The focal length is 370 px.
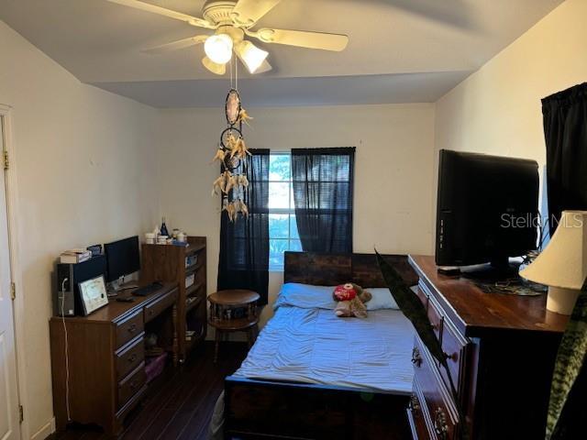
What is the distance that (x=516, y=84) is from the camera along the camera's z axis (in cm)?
199

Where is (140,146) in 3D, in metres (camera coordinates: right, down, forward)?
(-1.52, -0.73, 3.69)

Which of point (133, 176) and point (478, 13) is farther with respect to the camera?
point (133, 176)

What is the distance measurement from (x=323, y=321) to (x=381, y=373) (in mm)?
908

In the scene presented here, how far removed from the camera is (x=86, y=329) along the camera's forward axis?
8.04ft

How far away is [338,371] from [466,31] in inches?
81.6

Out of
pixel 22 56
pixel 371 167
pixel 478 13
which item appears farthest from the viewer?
pixel 371 167

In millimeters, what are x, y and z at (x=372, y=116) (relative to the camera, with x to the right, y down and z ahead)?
(799, -1040, 3740)

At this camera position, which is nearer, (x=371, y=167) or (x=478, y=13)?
(x=478, y=13)

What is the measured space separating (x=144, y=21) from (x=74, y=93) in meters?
1.01

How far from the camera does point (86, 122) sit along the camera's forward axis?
2871 mm

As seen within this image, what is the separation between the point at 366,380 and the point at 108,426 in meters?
1.74

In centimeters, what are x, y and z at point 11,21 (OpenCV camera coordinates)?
(-160, -113, 210)

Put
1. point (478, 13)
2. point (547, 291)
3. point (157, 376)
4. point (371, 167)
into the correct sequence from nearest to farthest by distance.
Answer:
point (547, 291), point (478, 13), point (157, 376), point (371, 167)

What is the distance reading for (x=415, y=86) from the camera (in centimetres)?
295

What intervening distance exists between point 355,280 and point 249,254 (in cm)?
112

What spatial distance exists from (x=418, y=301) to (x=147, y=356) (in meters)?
3.12

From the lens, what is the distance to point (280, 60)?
2.43 meters

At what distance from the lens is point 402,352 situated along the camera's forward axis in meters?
2.51

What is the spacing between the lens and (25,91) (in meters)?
2.27

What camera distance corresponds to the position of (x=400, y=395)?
1.98 m

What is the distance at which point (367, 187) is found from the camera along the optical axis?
3816 mm

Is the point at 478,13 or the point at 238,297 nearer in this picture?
the point at 478,13
